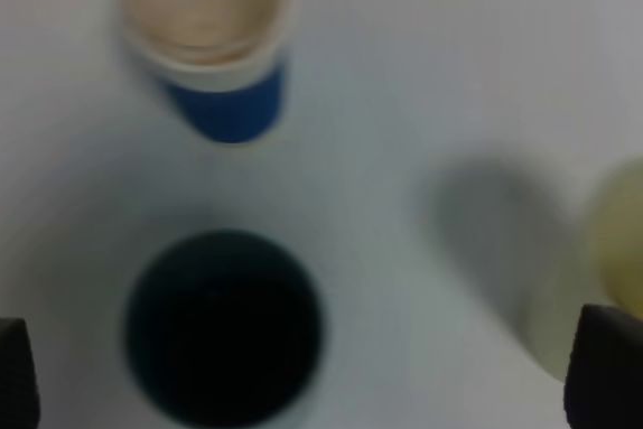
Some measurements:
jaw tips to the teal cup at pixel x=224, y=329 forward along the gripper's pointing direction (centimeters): 17.3
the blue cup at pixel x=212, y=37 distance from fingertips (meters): 0.200
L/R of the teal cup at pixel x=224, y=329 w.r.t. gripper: left
